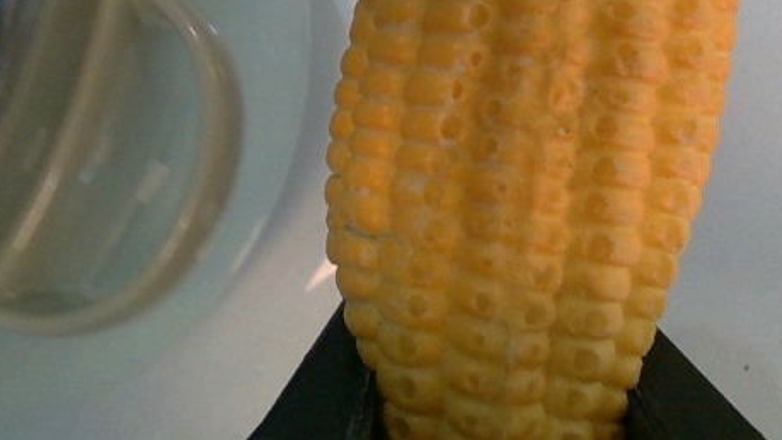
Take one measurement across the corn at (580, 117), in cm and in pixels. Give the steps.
Physical size ≈ 4.1 cm
Opposite edges: (343, 77), (716, 140)
Apparent size = sqrt((716 - 343)^2 + (140 - 77)^2) = 378 px
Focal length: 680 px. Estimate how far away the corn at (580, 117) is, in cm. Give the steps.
Distance = focal length * physical size / apparent size = 680 * 4.1 / 378 = 7.4 cm
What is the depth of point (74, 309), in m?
0.138
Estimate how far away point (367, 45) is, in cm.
7.7
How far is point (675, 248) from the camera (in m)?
0.069
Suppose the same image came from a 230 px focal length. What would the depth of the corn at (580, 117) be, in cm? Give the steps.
Distance = focal length * physical size / apparent size = 230 * 4.1 / 378 = 2.5 cm
